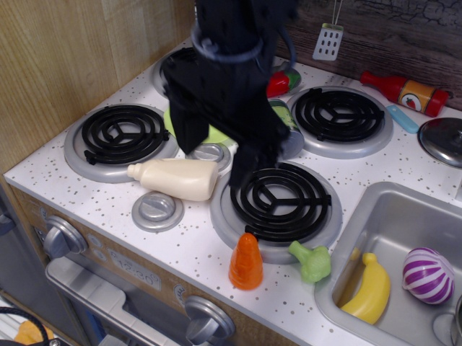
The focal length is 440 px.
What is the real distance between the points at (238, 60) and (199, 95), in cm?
4.9
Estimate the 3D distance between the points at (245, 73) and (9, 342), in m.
0.212
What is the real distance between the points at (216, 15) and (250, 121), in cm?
6.9
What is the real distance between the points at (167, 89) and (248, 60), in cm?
8.7
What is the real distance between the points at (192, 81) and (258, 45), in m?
0.061
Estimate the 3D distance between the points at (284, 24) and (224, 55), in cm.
3.8
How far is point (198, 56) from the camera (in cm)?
26.0
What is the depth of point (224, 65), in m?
0.250
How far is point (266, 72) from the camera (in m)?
0.289
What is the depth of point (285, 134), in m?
0.268
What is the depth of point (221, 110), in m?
0.277
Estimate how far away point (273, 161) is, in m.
0.287
